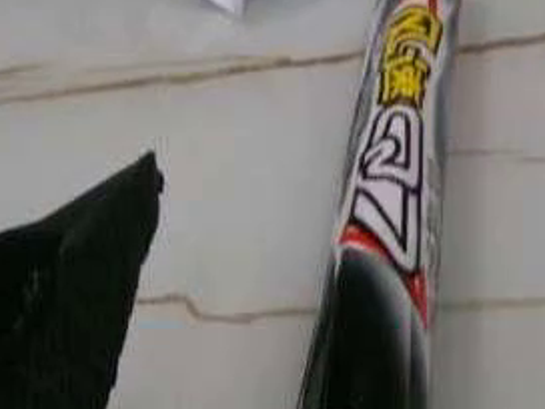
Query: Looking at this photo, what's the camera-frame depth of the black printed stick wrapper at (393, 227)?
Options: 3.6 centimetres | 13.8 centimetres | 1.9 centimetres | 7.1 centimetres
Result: 13.8 centimetres
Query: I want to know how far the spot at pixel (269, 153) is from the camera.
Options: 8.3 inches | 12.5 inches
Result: 8.3 inches
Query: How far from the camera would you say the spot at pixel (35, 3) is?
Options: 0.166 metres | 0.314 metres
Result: 0.314 metres
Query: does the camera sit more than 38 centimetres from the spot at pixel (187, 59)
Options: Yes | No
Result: No
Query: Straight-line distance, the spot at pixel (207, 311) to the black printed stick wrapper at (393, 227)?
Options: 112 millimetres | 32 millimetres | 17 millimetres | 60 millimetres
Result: 60 millimetres
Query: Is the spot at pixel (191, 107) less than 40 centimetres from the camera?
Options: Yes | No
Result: Yes
